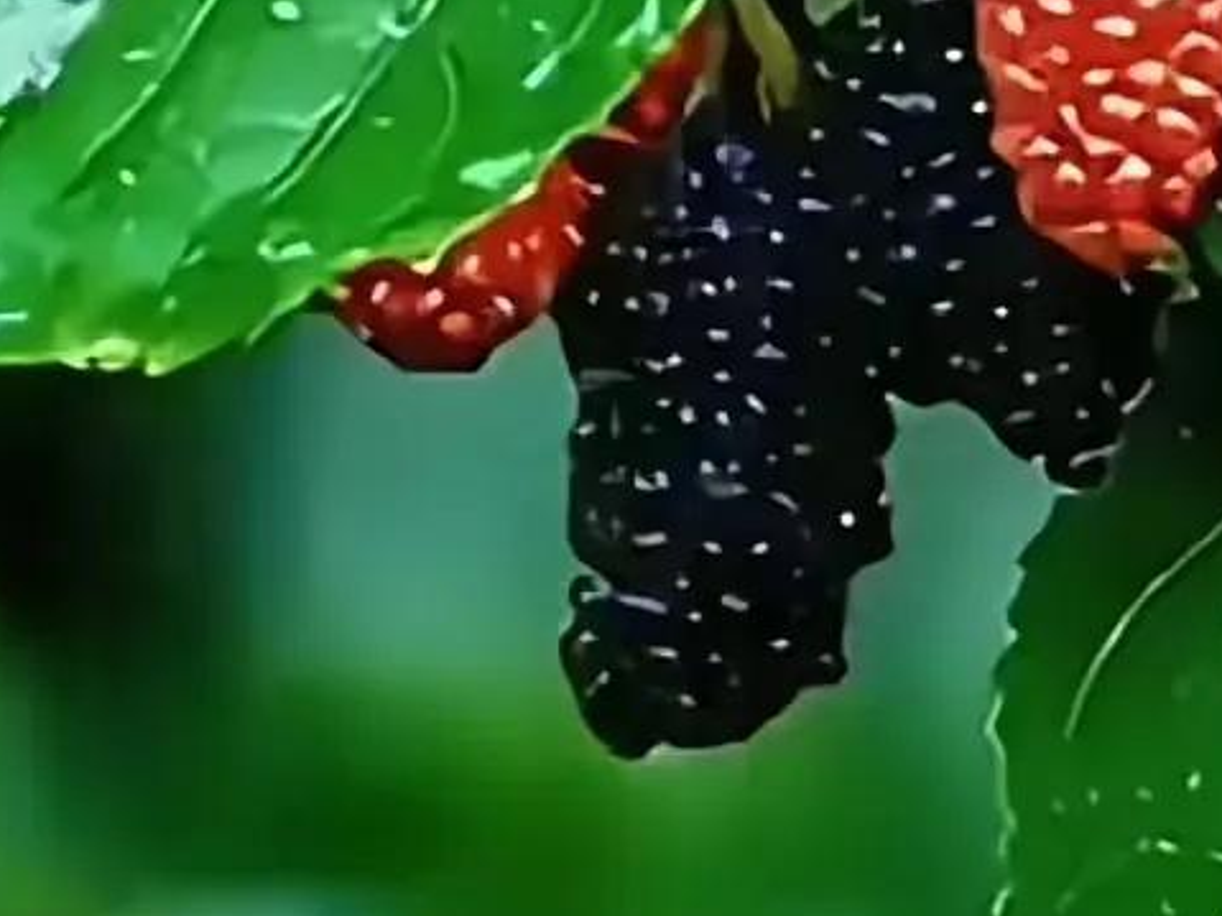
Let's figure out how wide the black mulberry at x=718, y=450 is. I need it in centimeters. Roughly 1.3 cm.
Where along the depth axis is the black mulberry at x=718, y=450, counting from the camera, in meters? Roughly 0.324 m.
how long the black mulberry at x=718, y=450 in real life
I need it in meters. Roughly 0.026 m.
